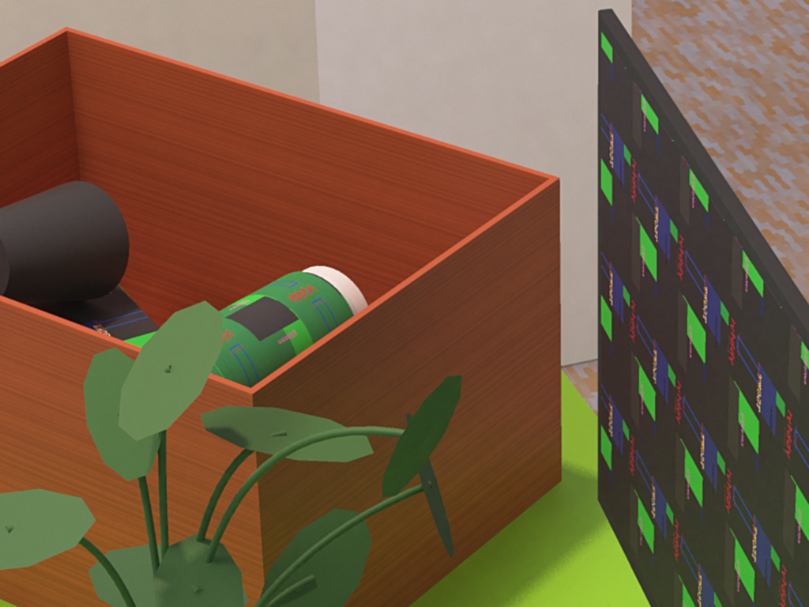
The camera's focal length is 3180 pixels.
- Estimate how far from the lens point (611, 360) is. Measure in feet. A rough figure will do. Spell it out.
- six feet
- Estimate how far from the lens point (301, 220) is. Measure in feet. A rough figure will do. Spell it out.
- seven feet
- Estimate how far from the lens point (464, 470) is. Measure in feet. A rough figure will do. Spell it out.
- six feet
